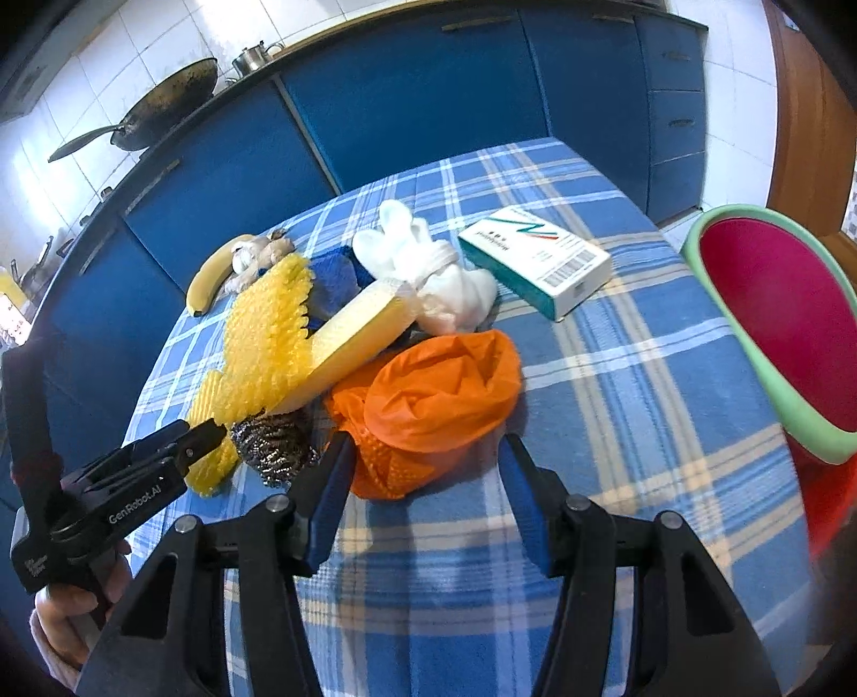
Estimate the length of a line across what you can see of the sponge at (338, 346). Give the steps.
True span: about 2.4 cm
Opposite edges: (321, 327), (357, 369)
Apparent span = sqrt((357 - 321)^2 + (369 - 327)^2) = 55 px
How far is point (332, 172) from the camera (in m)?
0.505
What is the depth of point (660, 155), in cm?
66.9
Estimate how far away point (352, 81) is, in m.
0.397
